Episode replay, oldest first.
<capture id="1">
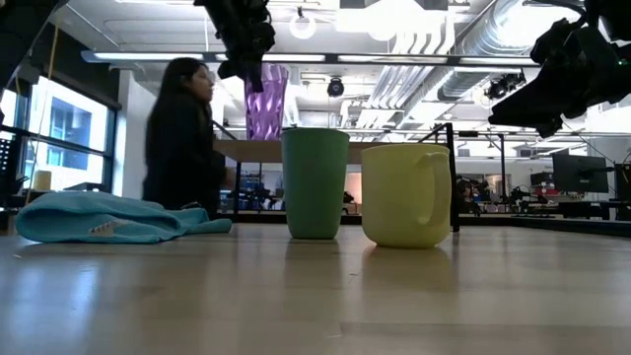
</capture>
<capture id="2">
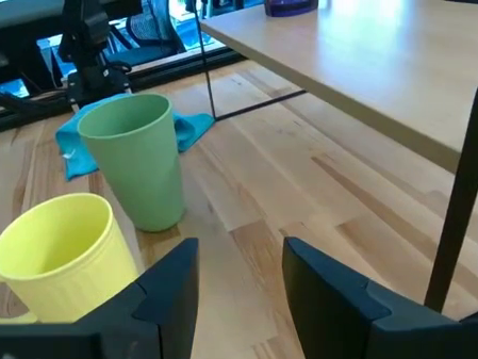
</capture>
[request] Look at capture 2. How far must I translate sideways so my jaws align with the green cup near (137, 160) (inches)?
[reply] Left 3.0 inches
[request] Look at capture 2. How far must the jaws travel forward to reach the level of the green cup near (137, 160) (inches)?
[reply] Roughly 7.5 inches
